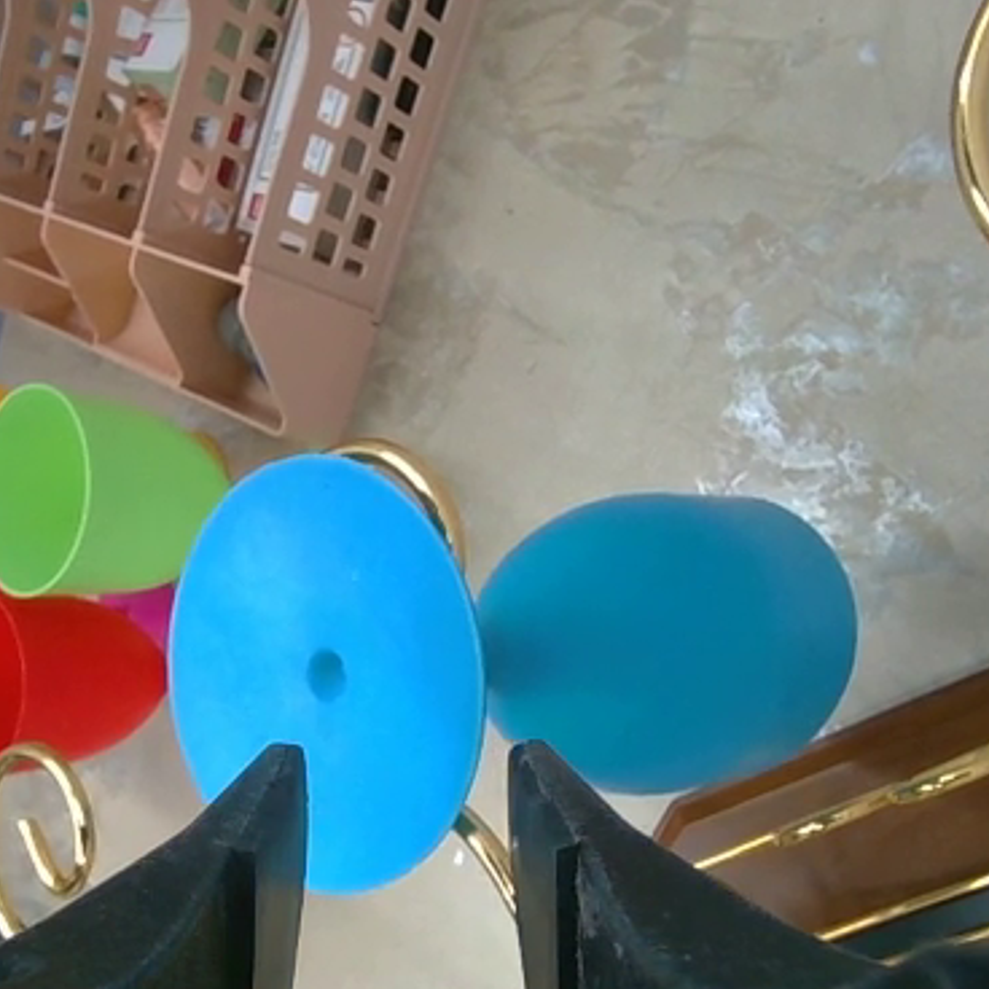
Judged from the camera's view, is the sentence 'the red cup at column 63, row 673 is not on the gripper's left' false or true?

false

If a tool sits on the left side of the red cup in the camera's view and pushes it sideways, will the red cup move away from the gripper?

no

